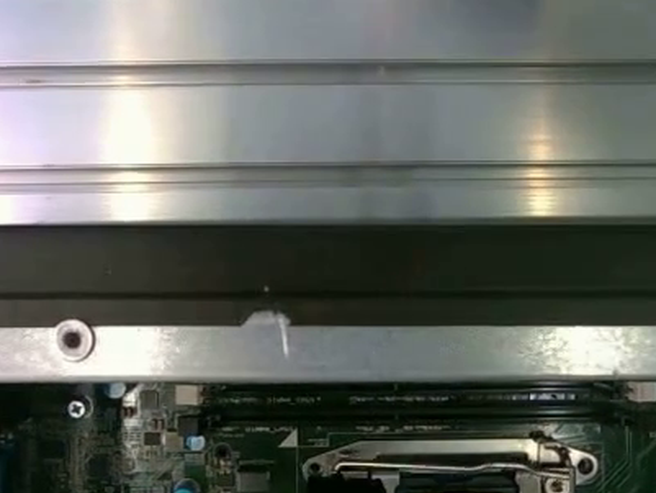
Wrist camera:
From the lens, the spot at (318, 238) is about 7.8 cm away.
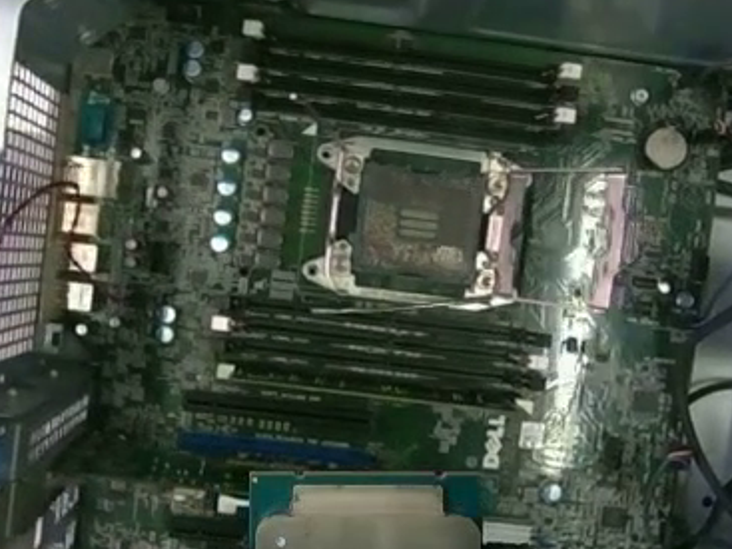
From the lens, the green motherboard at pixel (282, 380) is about 37.7 cm away.
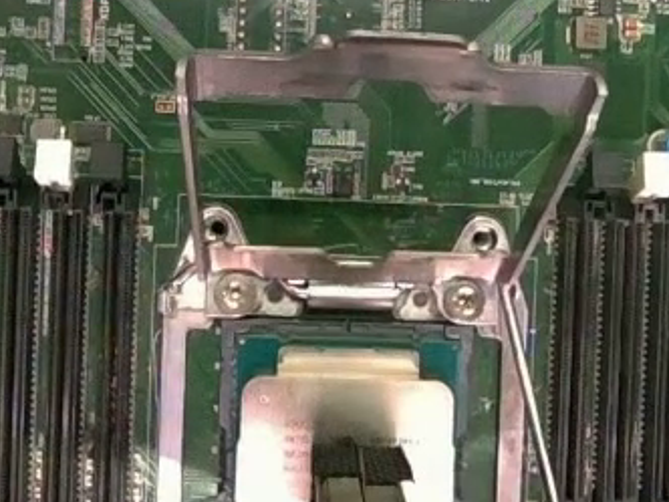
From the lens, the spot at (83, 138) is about 16.5 cm away.
